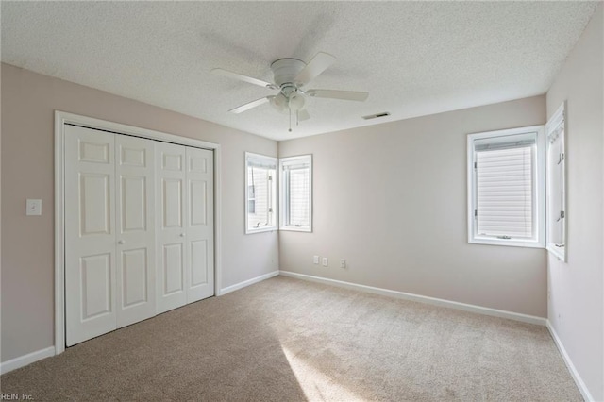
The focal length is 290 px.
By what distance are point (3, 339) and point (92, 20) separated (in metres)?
2.51

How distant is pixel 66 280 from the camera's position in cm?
269

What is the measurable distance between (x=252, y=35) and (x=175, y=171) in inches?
87.3

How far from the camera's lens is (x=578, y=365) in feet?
6.98

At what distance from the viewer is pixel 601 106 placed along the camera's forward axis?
5.61ft

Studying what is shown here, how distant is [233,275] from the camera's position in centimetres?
441

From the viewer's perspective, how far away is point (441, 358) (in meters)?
2.50

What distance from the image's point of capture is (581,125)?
6.66 feet

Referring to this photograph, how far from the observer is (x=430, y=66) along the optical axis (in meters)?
2.46

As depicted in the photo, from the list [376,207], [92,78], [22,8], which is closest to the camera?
[22,8]

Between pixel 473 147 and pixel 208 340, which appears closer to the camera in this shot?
pixel 208 340

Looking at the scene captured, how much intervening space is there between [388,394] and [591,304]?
145 cm

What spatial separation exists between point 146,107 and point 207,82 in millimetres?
1063

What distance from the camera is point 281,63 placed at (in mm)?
2270

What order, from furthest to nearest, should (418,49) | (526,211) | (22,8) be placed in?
(526,211) > (418,49) > (22,8)

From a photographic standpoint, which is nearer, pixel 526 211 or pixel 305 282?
pixel 526 211

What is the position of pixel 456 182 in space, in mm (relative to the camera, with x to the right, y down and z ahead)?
(1923, -229, 3627)

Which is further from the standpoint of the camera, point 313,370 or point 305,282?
point 305,282

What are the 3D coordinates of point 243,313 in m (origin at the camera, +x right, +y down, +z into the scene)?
(-0.70, 1.36, 3.51)

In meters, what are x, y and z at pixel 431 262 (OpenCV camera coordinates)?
(1.70, 0.81, 3.80)

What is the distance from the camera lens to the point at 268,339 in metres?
2.87

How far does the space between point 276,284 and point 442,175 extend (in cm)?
292

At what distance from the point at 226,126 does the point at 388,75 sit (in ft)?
8.29
